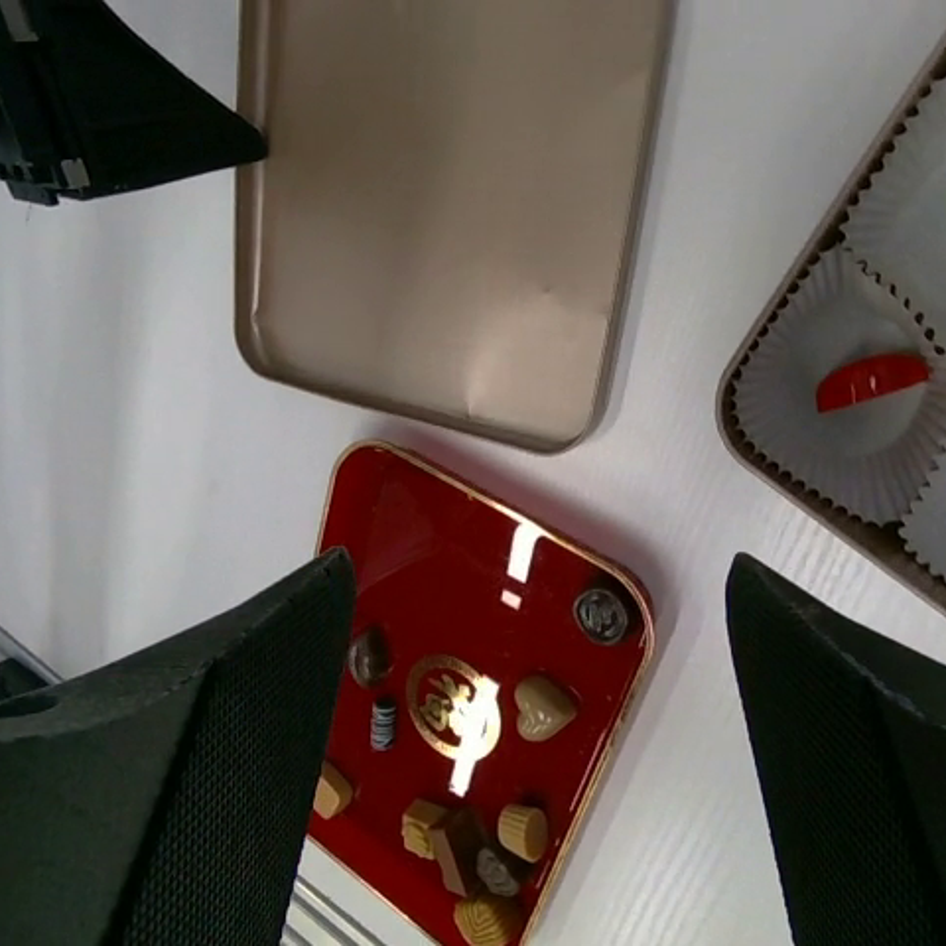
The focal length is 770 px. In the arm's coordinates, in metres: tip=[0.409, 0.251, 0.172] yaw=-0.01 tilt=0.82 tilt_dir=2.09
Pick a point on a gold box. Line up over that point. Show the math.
Gold box: at (728, 405)
Where the gripper would land: (743, 454)
Error right in the picture ≈ 0.008 m
Error up in the picture ≈ 0.023 m
Picture right, in the arm's axes = (cos(yaw), sin(yaw)) = (cos(-0.01), sin(-0.01)) = (1.000, -0.010)
Picture up, in the arm's axes = (-sin(yaw), cos(yaw)) = (0.010, 1.000)
Move = error right * picture right + error up * picture up = 0.008 * (1.000, -0.010) + 0.023 * (0.010, 1.000) = (0.008, 0.023) m
New position = tip + move = (0.409, 0.251) + (0.008, 0.023) = (0.417, 0.274) m
Distance to move = sqrt(0.008^2 + 0.023^2) = 0.024 m
Lined up already (within 0.02 m)? 0.024 >= 0.02, so no
